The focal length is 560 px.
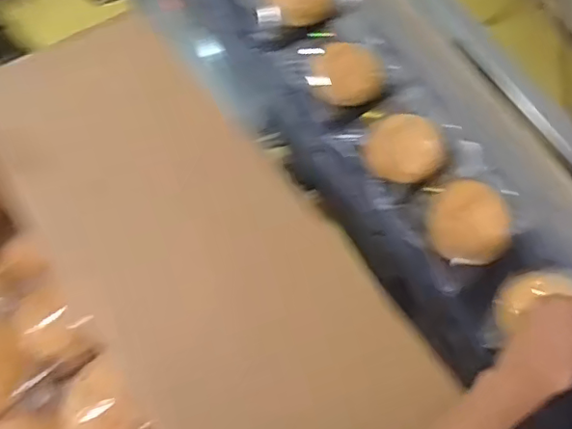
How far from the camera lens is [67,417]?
60.3 cm

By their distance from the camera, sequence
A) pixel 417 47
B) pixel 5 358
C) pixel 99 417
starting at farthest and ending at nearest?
pixel 417 47 > pixel 5 358 > pixel 99 417

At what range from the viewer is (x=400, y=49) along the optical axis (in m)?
0.798

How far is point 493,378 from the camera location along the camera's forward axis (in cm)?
44.1

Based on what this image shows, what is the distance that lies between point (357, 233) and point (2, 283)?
458 millimetres

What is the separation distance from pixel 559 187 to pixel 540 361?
0.341 m

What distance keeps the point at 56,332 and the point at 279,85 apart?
420 millimetres

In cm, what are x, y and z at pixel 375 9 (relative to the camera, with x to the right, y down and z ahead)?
(13.9, -31.3, 82.5)

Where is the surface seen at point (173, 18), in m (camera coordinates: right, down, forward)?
(-0.170, -0.310, 0.909)

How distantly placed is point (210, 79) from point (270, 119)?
0.120 metres

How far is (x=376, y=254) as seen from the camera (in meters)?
0.777

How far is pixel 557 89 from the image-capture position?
1567mm

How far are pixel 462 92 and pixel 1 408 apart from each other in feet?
2.197

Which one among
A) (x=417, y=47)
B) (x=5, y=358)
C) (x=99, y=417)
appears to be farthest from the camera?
(x=417, y=47)

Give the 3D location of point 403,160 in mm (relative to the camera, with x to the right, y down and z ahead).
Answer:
(152, -69, 689)

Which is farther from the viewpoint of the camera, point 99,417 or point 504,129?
point 504,129

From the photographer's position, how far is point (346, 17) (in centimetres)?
81.8

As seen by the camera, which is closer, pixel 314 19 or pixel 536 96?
pixel 536 96

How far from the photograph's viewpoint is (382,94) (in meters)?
0.783

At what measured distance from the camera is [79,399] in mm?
613

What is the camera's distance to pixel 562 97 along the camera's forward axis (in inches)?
61.73

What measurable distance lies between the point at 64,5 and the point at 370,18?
1476mm
